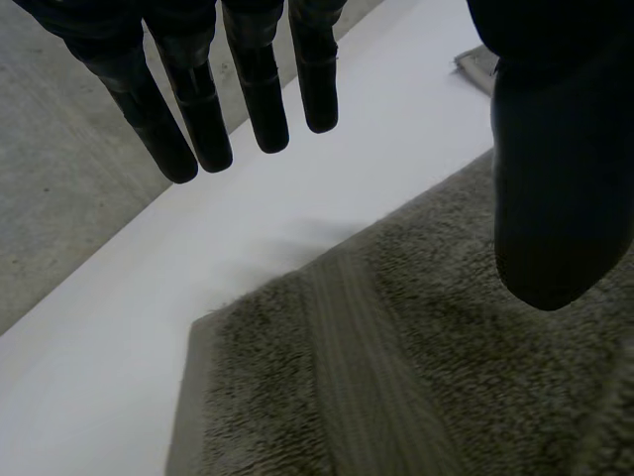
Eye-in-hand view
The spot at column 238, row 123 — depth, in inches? 23.2 in
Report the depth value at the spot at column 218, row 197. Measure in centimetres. 38.5 cm
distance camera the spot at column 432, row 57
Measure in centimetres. 37.3 cm
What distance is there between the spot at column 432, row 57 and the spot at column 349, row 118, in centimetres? 10.4 cm
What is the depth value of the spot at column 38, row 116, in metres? 0.429 m
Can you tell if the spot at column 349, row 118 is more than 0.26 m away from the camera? yes
